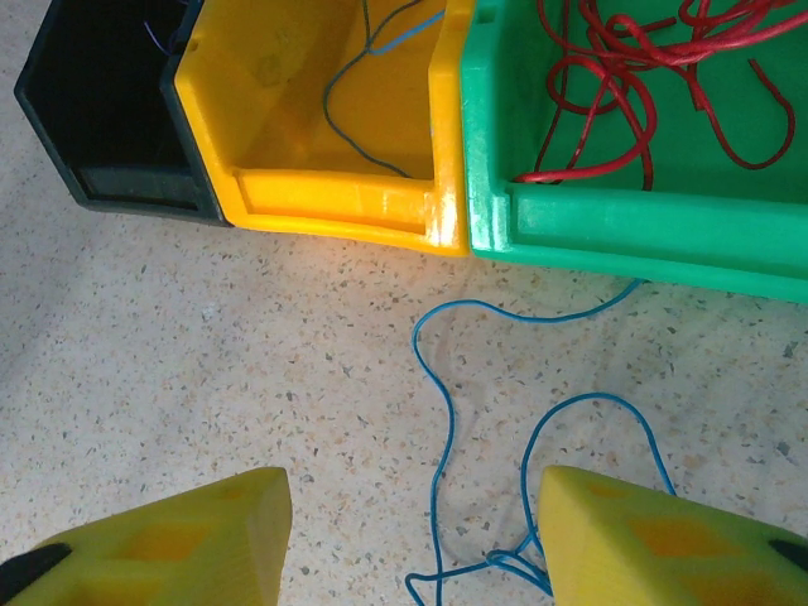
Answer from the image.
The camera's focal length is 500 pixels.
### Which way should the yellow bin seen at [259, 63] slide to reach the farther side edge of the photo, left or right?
right

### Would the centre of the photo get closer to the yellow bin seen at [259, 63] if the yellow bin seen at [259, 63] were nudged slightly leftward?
no

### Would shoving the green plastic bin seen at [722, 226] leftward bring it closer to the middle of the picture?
yes

